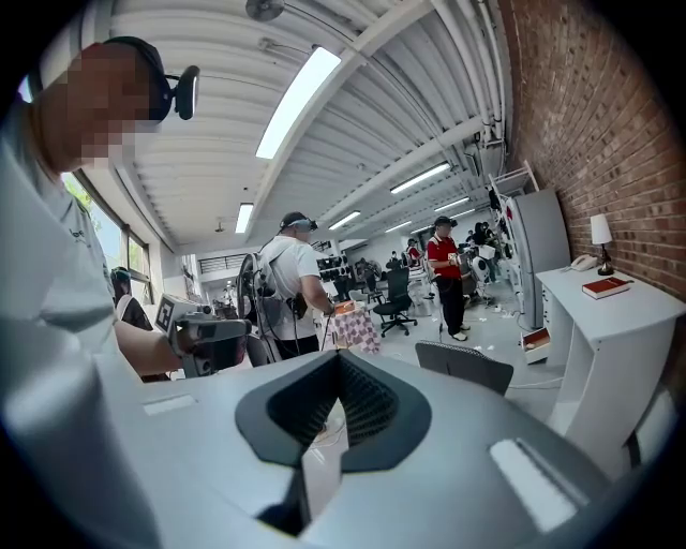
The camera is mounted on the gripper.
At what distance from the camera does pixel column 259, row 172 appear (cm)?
206.7 cm.

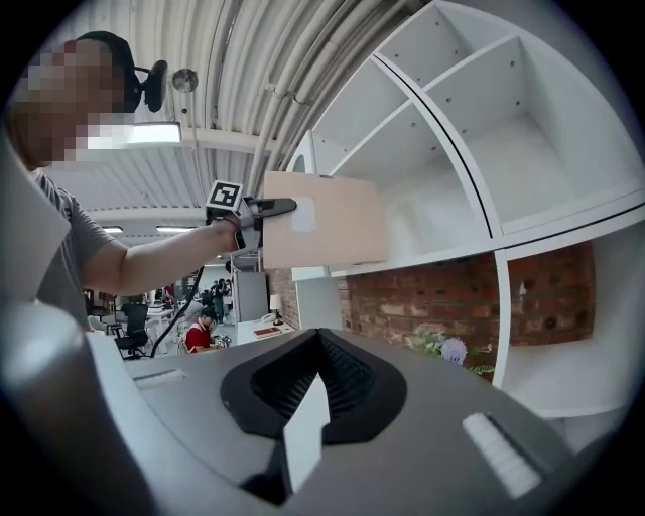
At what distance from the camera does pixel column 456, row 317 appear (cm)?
39.1 cm.

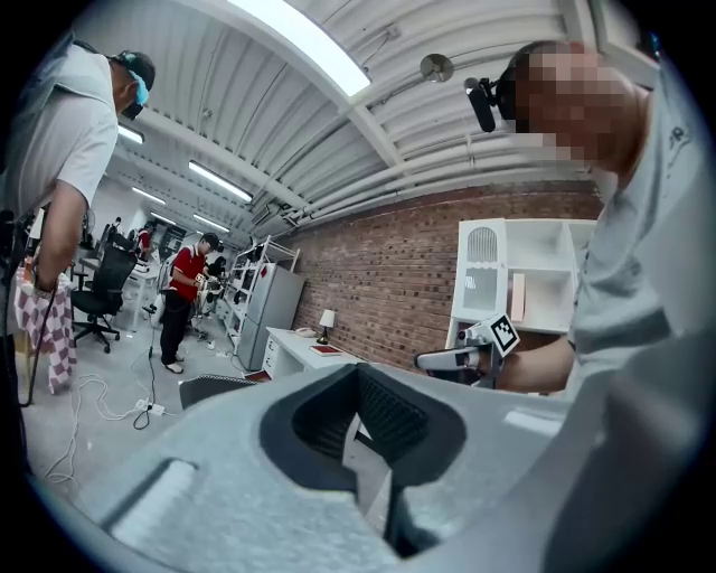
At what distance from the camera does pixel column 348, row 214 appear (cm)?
247.5 cm.

